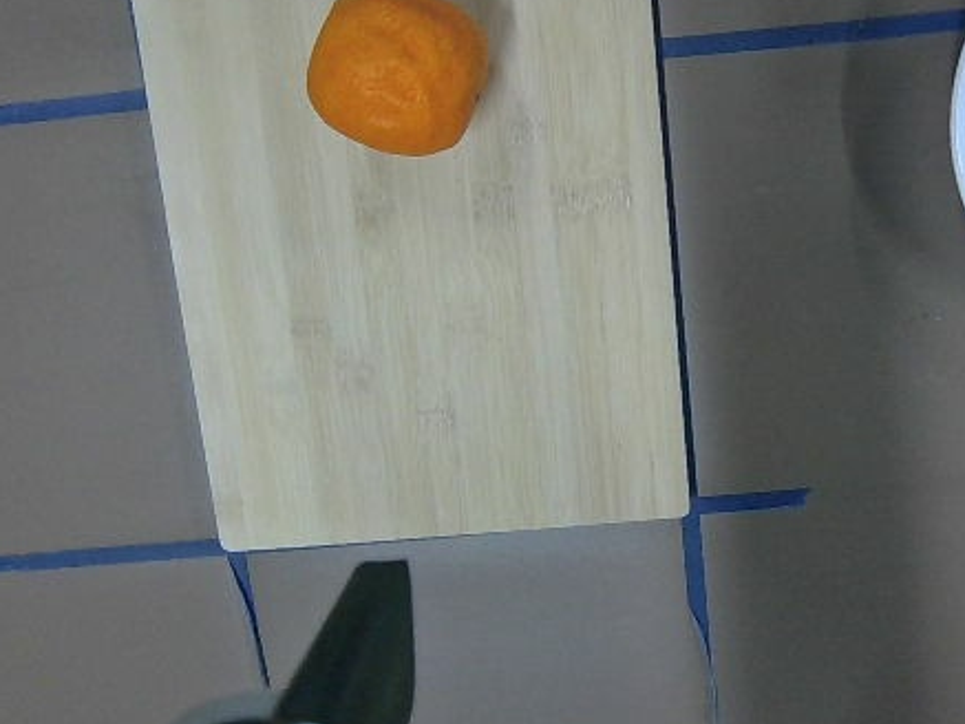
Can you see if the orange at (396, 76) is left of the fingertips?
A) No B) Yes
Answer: B) Yes
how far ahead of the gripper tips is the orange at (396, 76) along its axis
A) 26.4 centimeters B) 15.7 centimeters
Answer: A) 26.4 centimeters
